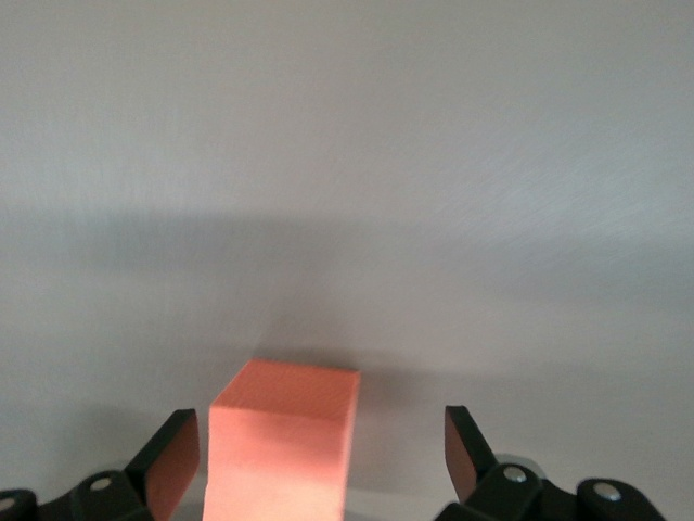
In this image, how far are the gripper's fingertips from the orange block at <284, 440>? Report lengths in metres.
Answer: approximately 0.018 metres
